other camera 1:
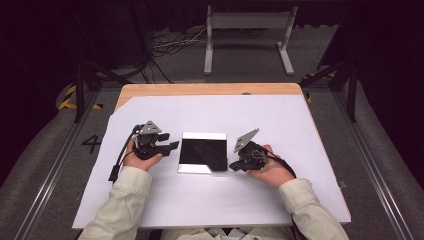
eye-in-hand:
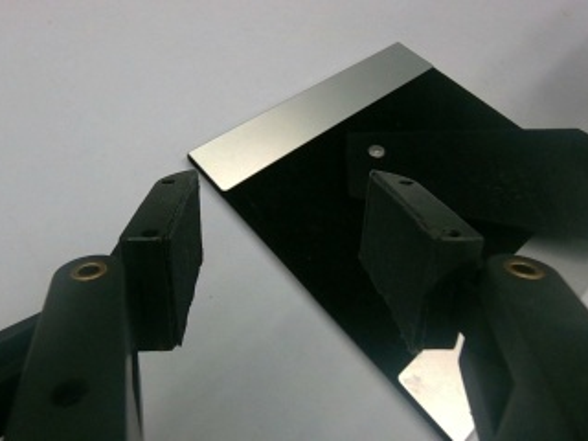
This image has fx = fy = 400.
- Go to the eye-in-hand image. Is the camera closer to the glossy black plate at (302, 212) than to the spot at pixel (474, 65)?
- yes
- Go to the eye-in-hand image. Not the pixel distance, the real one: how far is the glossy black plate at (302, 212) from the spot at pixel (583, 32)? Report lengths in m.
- 0.283 m
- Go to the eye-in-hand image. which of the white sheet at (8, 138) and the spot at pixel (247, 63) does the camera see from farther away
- the spot at pixel (247, 63)
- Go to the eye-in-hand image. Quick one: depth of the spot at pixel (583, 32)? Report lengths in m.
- 0.314 m
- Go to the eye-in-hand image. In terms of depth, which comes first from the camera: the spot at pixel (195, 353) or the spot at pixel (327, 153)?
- the spot at pixel (195, 353)
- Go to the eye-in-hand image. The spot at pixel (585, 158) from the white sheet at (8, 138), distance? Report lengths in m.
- 0.276 m
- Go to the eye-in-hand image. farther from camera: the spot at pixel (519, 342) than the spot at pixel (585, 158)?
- no
